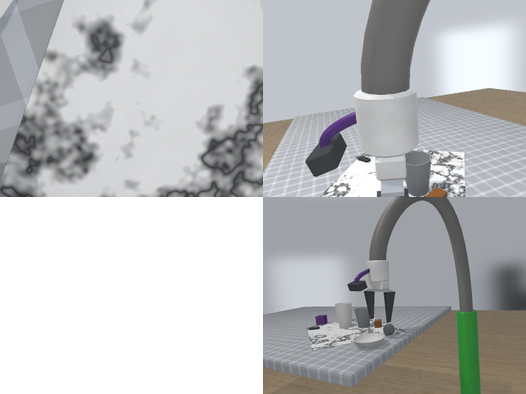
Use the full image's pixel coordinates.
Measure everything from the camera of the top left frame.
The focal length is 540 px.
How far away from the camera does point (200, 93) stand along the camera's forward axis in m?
0.17

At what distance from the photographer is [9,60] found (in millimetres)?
163

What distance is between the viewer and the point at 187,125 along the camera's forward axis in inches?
6.91

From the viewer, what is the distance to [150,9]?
16.4 centimetres
